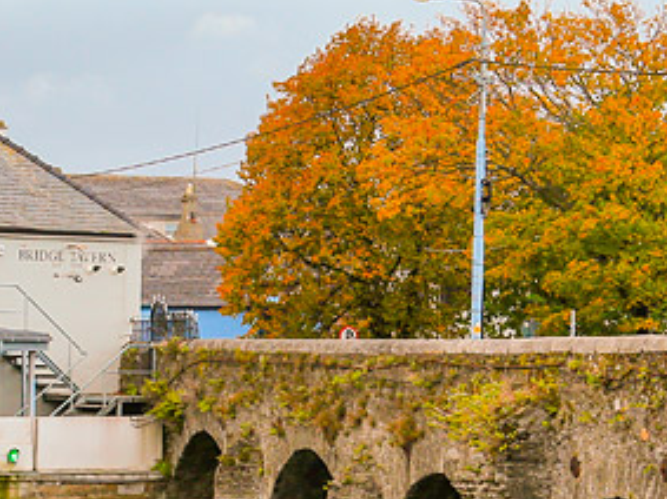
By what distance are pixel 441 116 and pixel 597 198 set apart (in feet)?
12.4

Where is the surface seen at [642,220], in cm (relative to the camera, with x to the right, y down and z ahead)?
(563, -52, 4016)

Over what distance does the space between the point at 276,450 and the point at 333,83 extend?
12.8 m

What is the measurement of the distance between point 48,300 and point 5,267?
1.13 meters

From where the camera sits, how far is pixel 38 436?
125ft

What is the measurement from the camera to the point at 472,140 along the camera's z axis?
1650 inches

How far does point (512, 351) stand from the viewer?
26.9 meters

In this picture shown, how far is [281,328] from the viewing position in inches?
1780

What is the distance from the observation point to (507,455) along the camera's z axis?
26.3 meters

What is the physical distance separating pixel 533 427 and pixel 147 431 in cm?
1424

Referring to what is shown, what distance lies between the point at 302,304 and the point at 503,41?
6727 millimetres

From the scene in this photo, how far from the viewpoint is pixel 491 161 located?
41.8 m

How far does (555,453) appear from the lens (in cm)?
2575

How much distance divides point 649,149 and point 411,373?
491 inches

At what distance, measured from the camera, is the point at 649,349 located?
78.3 ft

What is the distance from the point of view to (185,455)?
38645 millimetres

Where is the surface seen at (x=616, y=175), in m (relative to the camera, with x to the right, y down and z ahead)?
(5.07, -1.32, 39.54)

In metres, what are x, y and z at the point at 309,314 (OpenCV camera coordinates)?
(-0.49, 1.33, 44.51)
